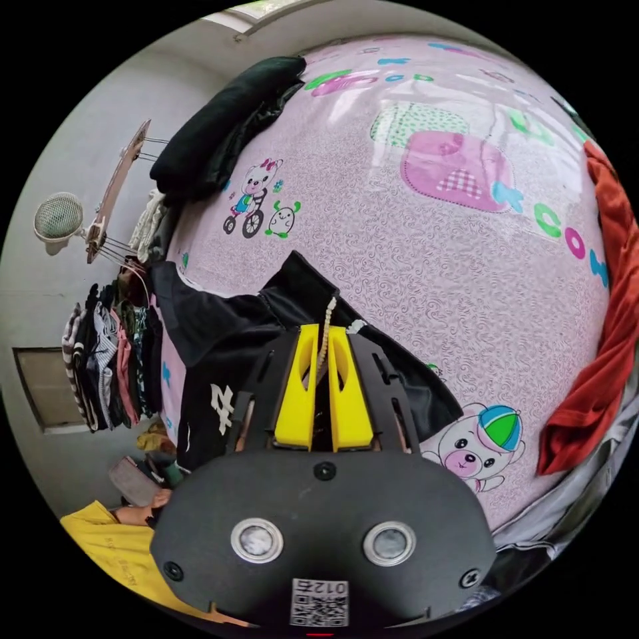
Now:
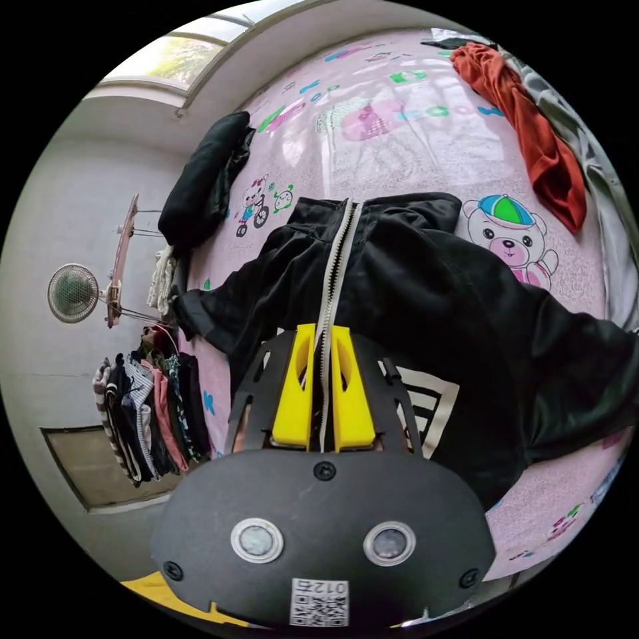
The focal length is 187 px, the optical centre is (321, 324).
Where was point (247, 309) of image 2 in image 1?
[207, 348]
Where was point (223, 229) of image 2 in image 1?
[215, 204]
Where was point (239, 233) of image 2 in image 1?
[226, 227]
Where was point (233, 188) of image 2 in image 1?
[244, 152]
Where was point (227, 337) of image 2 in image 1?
[187, 348]
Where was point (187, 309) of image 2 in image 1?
[156, 289]
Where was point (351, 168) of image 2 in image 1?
[383, 237]
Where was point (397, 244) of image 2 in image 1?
hidden
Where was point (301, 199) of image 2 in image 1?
[295, 254]
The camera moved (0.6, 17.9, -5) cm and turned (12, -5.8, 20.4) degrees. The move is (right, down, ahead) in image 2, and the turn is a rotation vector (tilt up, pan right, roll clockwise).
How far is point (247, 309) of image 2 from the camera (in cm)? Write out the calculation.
Same point in image 1: (207, 348)
Lens distortion: too large to triangulate
Estimated depth ~ 31.6 cm
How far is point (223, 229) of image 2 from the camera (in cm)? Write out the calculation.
Same point in image 1: (215, 204)
Lens distortion: too large to triangulate
Estimated depth ~ 48.7 cm
